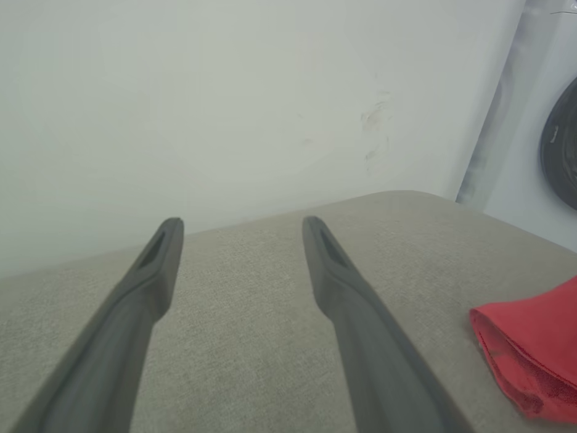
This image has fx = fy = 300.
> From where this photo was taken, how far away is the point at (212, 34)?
The point at (212, 34) sits about 44.5 centimetres away.
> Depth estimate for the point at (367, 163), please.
The depth is 76.8 centimetres.
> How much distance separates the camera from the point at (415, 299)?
Estimated at 30.6 centimetres.
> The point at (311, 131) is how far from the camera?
Somewhere near 63.4 centimetres.
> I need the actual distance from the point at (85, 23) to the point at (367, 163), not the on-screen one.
It's about 63.0 centimetres.
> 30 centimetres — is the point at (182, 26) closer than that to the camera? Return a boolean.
false
